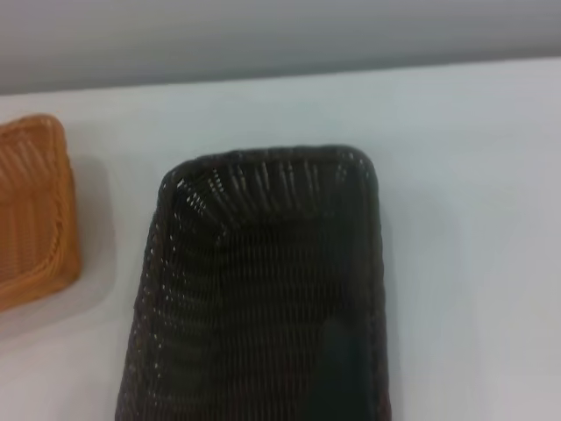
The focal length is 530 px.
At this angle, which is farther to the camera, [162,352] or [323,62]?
[323,62]

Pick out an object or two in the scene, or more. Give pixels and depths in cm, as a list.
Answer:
- black basket (263,289): 52.3 cm

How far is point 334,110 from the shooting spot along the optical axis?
0.63 metres

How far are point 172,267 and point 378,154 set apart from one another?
0.850 feet

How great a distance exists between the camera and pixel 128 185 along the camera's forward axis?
2.071 feet

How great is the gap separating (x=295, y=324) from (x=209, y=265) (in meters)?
0.11

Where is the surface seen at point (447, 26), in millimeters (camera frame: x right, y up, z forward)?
(208, 229, 653)

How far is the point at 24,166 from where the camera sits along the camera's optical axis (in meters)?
0.64

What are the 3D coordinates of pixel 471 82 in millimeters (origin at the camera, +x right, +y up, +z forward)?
(223, 151, 615)

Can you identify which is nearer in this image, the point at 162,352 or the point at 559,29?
the point at 162,352

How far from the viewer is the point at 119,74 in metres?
0.78

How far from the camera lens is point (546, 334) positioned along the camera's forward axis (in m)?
0.46

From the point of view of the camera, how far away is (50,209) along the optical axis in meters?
0.63

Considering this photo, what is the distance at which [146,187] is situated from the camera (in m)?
0.62

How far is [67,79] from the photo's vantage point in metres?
0.80

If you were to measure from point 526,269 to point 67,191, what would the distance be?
1.497ft

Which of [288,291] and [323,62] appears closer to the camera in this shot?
[288,291]

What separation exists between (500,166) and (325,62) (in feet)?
0.93
